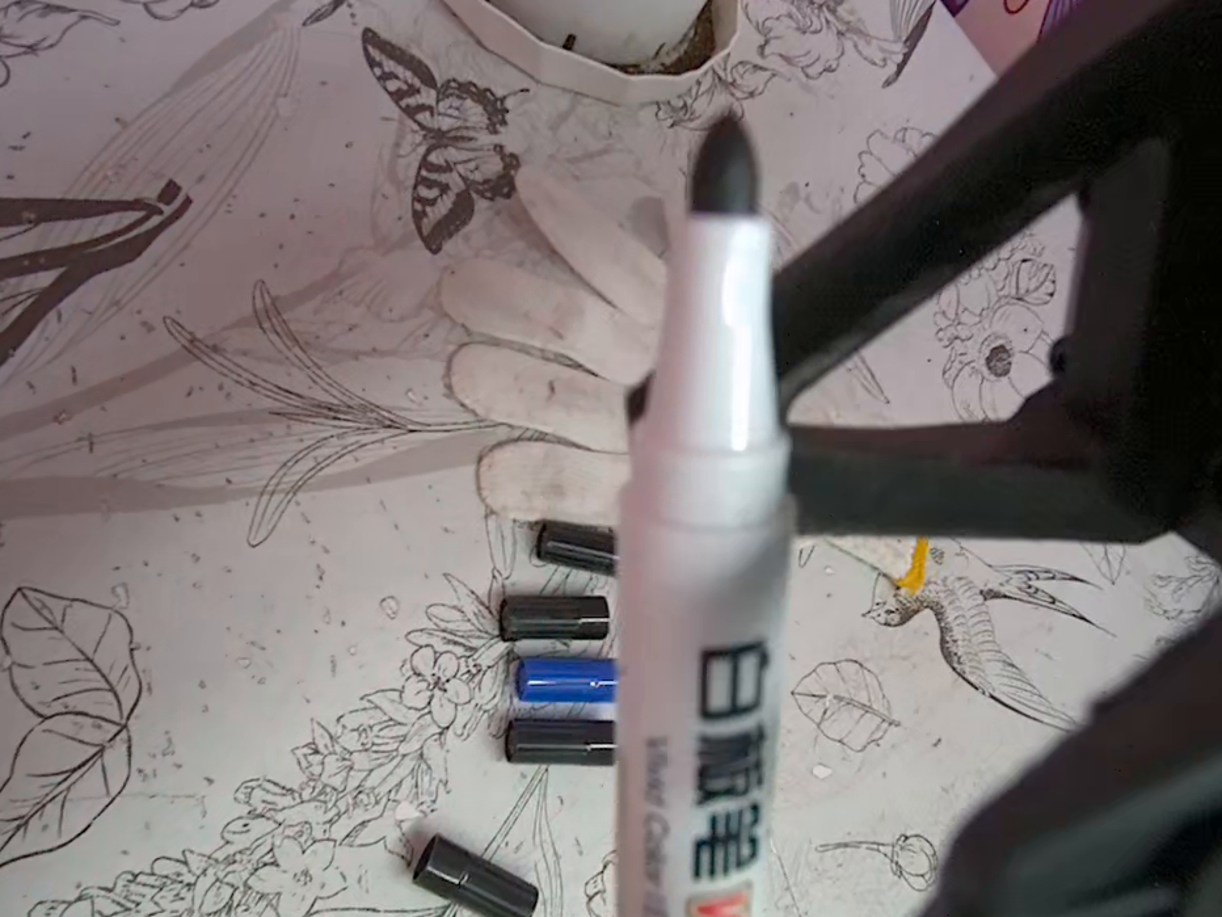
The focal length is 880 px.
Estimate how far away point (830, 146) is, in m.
0.44
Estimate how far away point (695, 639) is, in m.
0.07
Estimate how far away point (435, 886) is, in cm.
24.6
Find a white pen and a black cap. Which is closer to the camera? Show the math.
White pen: pixel (707, 487), depth ≈ 6.2 cm
Black cap: pixel (480, 886), depth ≈ 24.9 cm
Depths: 6.2 < 24.9
Closer to the camera: white pen
